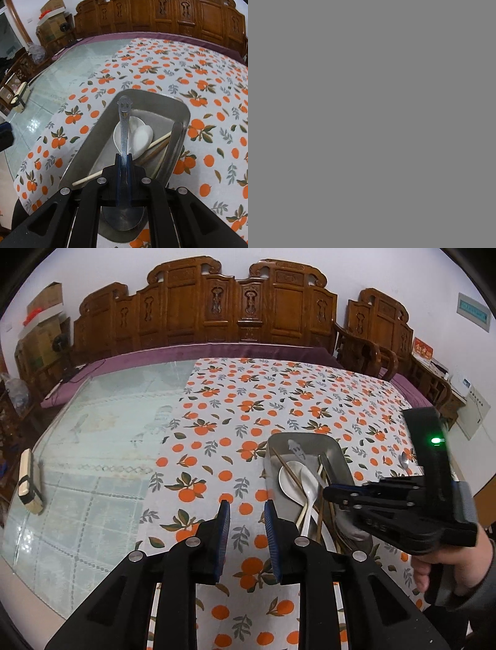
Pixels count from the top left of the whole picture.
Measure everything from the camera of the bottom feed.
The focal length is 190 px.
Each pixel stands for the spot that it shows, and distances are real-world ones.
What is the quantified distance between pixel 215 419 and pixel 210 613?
1.153 feet

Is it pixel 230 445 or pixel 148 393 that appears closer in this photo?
pixel 230 445

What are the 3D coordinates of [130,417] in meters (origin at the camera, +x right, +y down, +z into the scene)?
(-0.292, -0.104, 0.400)

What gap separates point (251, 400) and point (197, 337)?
0.970 metres

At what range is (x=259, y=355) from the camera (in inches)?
36.28

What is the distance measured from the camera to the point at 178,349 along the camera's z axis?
986 mm

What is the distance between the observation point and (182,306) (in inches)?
35.99

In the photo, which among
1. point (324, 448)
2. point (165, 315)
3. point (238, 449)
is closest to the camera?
point (324, 448)

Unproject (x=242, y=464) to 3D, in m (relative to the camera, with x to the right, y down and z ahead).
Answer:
(-0.010, 0.011, 0.320)

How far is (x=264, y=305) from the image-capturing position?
93.8 centimetres

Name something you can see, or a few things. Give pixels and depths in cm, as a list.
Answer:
- orange-print cloth (217, 421): 38.8 cm

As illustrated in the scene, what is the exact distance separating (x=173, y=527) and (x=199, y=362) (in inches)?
21.51

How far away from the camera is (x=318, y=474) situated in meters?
0.302

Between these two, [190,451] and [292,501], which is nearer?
[292,501]

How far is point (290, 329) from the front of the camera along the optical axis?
3.397 ft

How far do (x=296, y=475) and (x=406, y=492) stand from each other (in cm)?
16.2

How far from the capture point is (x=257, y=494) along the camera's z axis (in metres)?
0.286

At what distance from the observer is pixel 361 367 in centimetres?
78.3
